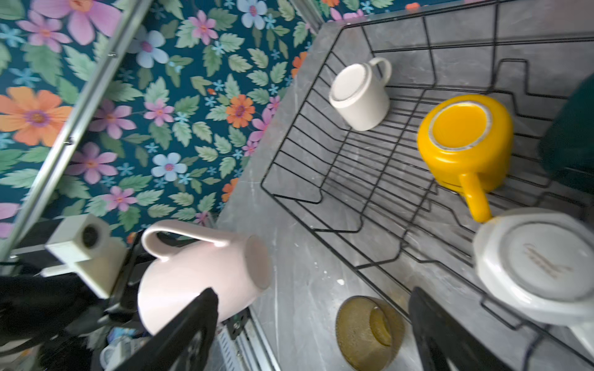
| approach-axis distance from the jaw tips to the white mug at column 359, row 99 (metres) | 0.29 |
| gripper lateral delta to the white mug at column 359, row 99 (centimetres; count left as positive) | -8 |
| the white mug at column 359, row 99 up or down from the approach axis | up |
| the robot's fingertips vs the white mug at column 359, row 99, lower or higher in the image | lower |
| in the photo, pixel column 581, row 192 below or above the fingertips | above |
